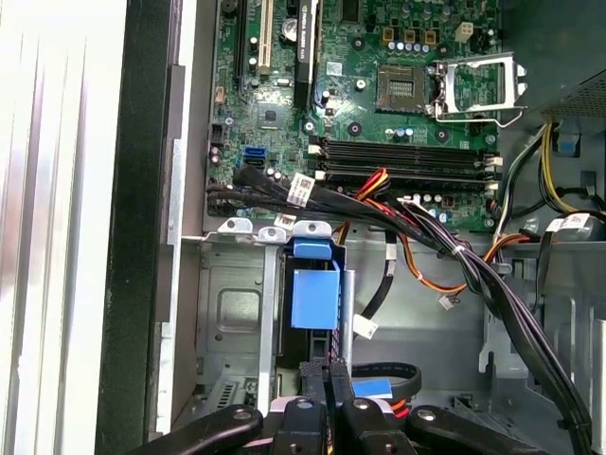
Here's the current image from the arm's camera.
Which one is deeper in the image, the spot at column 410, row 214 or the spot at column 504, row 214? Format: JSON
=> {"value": "spot at column 504, row 214"}
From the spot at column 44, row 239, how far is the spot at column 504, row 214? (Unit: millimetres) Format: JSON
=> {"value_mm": 385}
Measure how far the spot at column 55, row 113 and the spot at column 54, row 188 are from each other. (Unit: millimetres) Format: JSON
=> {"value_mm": 65}
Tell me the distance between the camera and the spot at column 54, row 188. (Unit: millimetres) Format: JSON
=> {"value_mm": 317}
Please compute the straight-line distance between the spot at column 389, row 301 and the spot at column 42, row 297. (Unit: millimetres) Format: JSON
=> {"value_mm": 295}
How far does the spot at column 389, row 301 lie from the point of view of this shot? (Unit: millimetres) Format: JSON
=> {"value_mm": 326}
